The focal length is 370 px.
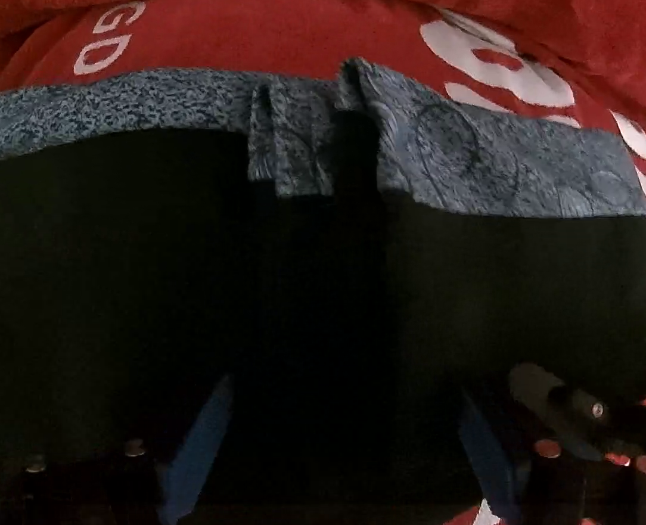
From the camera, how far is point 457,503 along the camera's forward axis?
0.113m

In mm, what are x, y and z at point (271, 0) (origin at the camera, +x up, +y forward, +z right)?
(144, 164, -30)

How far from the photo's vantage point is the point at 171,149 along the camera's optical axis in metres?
0.119

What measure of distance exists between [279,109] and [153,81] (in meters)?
0.050

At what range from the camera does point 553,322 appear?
0.138 metres

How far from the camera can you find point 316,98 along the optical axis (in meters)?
0.129

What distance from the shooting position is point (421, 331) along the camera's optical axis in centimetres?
11.9

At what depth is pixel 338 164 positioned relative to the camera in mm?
126

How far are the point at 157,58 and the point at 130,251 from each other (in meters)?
0.103

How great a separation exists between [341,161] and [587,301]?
0.445ft

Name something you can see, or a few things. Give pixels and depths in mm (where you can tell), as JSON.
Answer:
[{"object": "red blanket", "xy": [278, 19], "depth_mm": 164}, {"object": "blue-grey patterned waistband", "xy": [488, 157]}]

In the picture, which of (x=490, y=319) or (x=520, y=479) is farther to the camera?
(x=490, y=319)

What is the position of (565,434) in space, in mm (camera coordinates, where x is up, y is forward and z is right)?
(-60, 97, 84)

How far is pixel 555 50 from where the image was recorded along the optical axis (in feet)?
0.679

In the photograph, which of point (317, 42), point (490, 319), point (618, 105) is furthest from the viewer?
point (618, 105)

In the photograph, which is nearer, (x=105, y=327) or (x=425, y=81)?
(x=105, y=327)

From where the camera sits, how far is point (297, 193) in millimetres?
124

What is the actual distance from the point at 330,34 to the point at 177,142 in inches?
4.32
